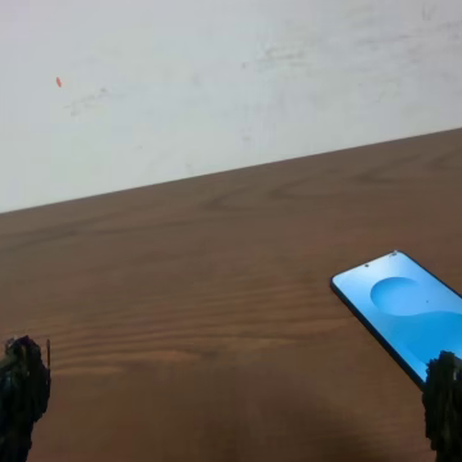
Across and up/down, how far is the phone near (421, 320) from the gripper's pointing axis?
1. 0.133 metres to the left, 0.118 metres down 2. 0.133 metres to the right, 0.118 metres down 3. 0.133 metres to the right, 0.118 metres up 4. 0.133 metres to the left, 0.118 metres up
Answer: 2. 0.133 metres to the right, 0.118 metres down
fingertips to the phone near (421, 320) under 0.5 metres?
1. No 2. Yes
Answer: 2. Yes
